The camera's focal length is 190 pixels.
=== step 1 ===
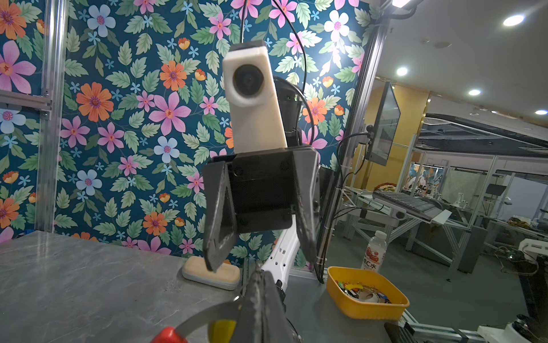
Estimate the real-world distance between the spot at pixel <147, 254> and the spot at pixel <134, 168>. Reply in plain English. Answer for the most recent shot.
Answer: Taking depth into account, the spot at pixel <147, 254> and the spot at pixel <134, 168> are 28.5 cm apart.
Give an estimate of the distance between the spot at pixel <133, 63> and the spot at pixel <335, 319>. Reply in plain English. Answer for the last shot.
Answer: Measured in 3D, the distance from the spot at pixel <133, 63> to the spot at pixel <335, 319> is 98.8 cm.
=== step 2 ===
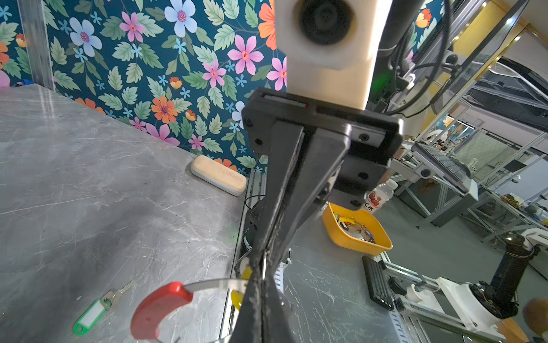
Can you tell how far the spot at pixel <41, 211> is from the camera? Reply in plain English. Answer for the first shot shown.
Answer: The spot at pixel <41, 211> sits 66.4 cm from the camera.
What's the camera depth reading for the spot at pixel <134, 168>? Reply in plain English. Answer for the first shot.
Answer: The spot at pixel <134, 168> sits 69.2 cm from the camera.
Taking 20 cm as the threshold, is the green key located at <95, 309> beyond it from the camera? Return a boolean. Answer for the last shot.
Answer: true
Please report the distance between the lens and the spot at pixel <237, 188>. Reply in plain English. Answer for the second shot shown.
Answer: The spot at pixel <237, 188> has a depth from the camera of 59.1 cm.
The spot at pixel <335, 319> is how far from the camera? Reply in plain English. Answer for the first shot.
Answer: In camera coordinates, the spot at pixel <335, 319> has a depth of 56.2 cm.
